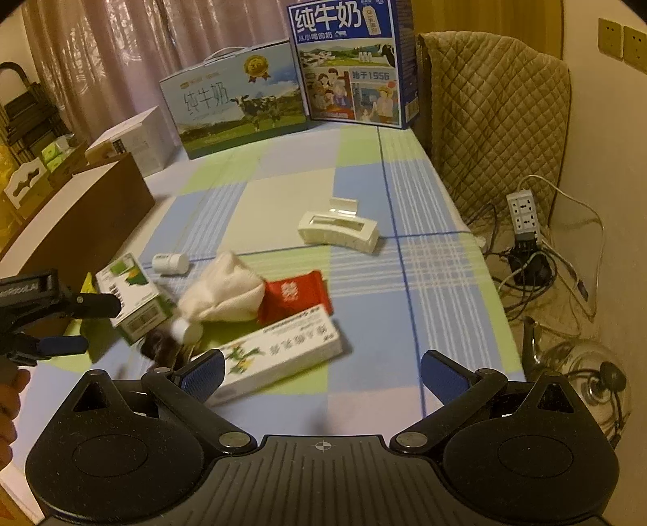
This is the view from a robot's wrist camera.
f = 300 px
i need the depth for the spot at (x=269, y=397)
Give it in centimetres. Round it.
23 cm
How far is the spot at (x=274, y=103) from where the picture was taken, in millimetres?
527 mm
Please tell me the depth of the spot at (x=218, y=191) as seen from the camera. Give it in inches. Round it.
19 in
